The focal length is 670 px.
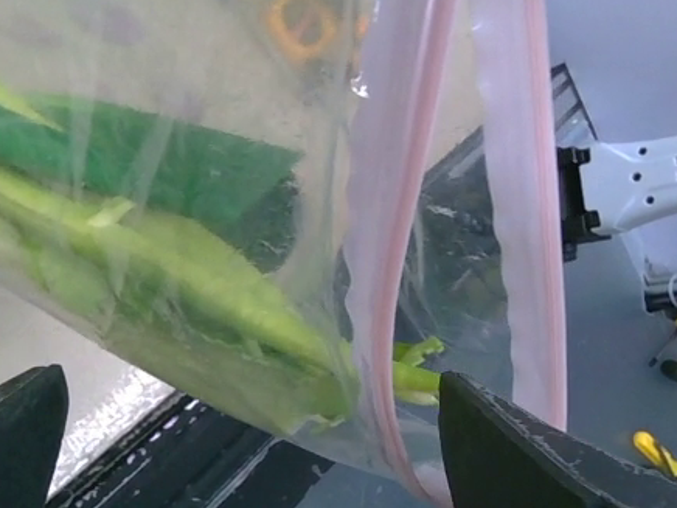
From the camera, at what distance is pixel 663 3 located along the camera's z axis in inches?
27.96

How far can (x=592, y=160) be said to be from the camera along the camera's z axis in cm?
50.4

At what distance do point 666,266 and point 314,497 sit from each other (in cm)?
58.1

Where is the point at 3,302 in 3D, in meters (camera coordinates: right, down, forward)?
(-0.196, 0.028, 0.375)

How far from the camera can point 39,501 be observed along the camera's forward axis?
126 mm

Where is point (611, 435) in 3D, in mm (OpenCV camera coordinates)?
(300, 202, 762)

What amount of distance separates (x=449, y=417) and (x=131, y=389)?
32.7 cm

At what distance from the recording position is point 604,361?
77.2 cm

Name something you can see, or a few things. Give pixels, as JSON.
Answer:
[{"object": "zip-top bag", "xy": [129, 33]}, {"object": "zipper", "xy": [392, 157]}, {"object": "food", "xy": [129, 227]}]

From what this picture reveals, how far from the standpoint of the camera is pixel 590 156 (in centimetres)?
50.5

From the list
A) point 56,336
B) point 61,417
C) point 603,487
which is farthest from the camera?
point 56,336

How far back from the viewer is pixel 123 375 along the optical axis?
417 millimetres

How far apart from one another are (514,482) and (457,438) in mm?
30

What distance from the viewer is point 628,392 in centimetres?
79.5

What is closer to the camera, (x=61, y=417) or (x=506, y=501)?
(x=506, y=501)

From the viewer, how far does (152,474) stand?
0.416m

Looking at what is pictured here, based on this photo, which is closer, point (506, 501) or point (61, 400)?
point (506, 501)

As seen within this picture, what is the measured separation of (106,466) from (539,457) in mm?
365
